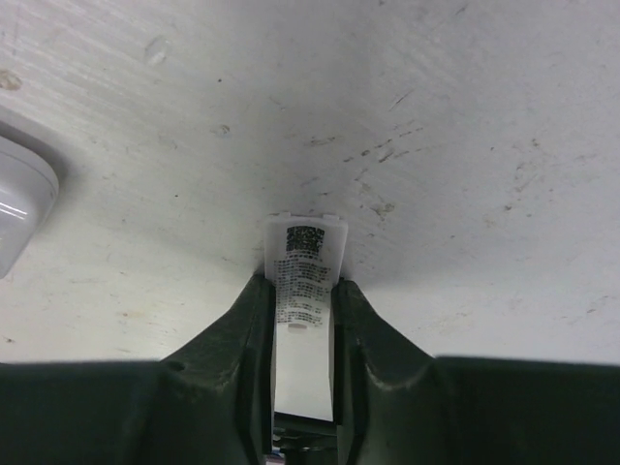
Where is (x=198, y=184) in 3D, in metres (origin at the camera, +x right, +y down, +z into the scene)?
(-0.029, -0.012, 0.108)

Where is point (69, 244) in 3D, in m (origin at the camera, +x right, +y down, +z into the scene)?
(-0.075, 0.004, 0.130)

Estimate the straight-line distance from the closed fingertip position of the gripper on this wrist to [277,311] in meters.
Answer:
0.014

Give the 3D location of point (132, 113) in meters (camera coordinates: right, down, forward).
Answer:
(-0.038, -0.026, 0.090)

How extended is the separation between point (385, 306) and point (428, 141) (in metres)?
0.084

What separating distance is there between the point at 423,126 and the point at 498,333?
0.130 metres

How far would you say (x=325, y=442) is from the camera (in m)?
0.326

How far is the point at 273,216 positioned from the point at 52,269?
82 mm

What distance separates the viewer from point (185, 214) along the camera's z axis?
11.8 cm

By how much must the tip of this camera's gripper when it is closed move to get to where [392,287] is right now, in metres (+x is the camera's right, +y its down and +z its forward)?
(0.032, 0.002, 0.002)

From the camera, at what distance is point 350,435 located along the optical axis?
9.2 centimetres

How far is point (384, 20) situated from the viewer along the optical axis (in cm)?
7.4

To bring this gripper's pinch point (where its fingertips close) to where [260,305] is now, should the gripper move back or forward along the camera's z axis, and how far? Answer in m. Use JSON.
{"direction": "back", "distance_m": 0.037}

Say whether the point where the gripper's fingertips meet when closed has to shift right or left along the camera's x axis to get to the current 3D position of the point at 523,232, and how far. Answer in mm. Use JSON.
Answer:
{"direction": "right", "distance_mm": 66}

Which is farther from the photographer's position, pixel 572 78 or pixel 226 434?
pixel 572 78

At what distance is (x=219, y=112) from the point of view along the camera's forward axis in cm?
9.0

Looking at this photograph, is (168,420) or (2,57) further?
(2,57)

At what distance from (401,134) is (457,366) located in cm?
6.7

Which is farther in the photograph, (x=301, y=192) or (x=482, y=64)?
(x=301, y=192)

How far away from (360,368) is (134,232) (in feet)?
0.271

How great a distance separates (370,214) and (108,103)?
70 mm

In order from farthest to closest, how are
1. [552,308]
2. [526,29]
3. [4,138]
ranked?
1. [552,308]
2. [4,138]
3. [526,29]

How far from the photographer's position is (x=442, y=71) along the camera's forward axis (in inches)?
3.23

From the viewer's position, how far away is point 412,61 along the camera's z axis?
80 millimetres

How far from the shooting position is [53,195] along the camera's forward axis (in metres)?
0.100

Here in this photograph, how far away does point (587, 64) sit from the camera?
80 mm

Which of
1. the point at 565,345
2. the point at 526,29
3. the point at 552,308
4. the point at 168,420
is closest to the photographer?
the point at 168,420
